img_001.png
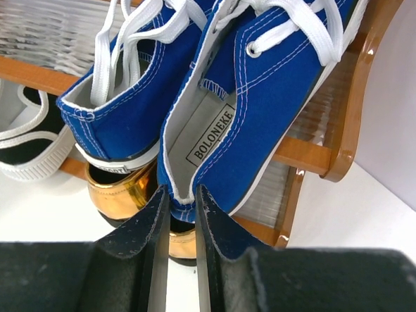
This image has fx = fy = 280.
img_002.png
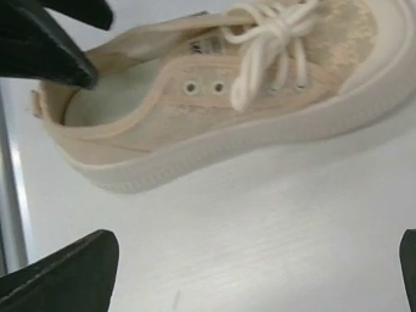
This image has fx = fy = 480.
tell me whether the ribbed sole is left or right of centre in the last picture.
right
